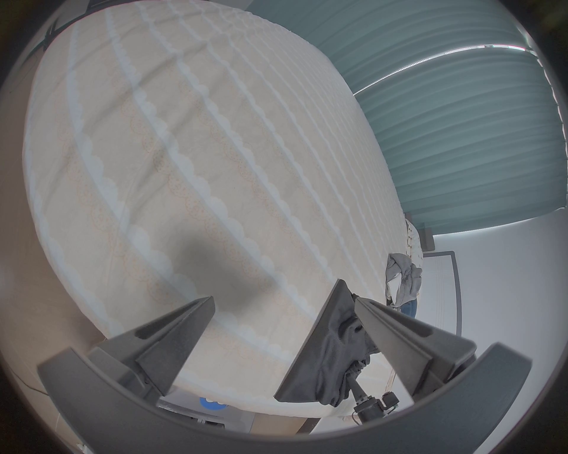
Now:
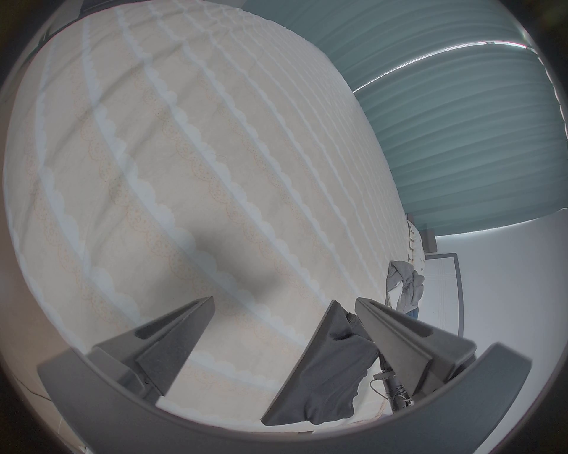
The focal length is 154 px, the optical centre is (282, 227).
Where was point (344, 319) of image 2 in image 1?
[349, 298]
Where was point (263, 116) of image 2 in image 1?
[278, 112]
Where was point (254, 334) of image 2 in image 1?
[273, 300]
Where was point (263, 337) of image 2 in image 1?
[280, 304]
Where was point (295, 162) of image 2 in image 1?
[305, 154]
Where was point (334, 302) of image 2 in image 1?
[339, 281]
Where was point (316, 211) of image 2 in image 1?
[323, 197]
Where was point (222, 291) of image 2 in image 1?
[248, 256]
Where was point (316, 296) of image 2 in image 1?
[325, 272]
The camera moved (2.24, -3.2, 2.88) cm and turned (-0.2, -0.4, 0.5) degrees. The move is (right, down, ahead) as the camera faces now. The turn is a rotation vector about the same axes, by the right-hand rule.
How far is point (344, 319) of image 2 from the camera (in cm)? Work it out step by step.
Match in image 1: (349, 298)
Lens distortion: too large to triangulate
Estimated depth: about 24.2 cm
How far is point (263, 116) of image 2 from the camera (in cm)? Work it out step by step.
Match in image 1: (278, 112)
Lens distortion: too large to triangulate
Estimated depth: about 20.6 cm
